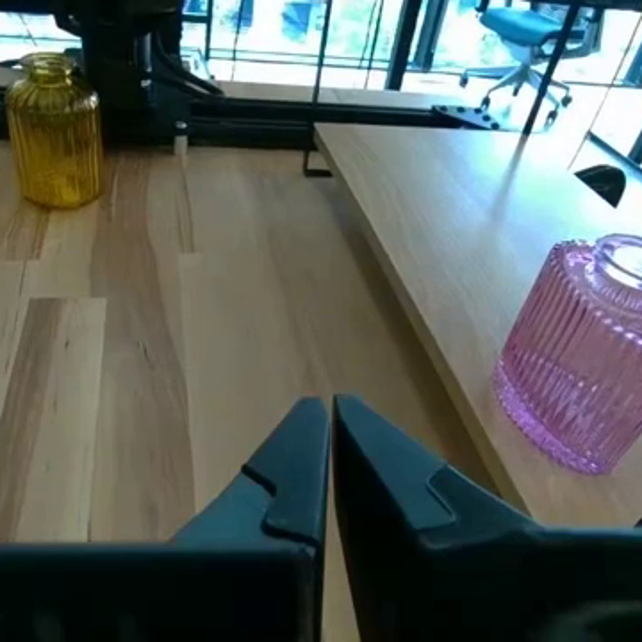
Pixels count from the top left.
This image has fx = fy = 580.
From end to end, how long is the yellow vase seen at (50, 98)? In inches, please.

4.0

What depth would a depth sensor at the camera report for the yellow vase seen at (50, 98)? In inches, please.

14.8

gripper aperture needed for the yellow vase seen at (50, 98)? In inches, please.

2.3

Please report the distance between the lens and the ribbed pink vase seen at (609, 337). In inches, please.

7.8

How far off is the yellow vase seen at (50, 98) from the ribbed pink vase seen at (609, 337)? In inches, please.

13.8

